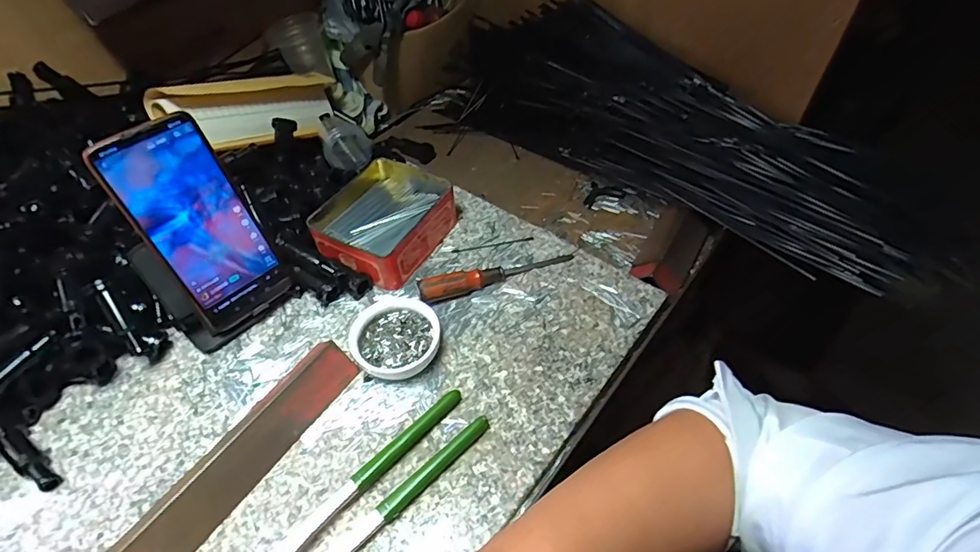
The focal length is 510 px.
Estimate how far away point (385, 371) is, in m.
0.41
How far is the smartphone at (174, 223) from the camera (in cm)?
40.5
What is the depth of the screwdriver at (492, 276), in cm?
47.0
